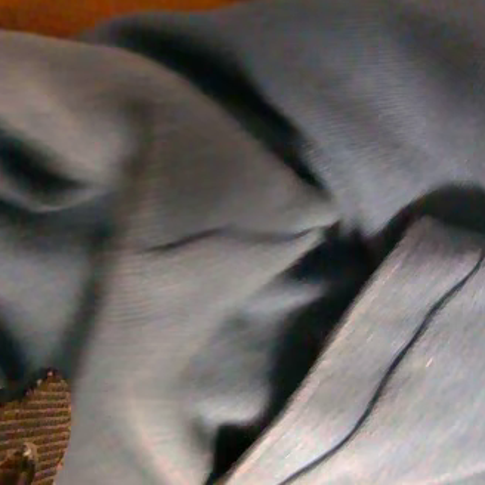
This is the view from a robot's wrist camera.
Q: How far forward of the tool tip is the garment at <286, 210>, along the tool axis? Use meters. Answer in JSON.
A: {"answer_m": 0.062}
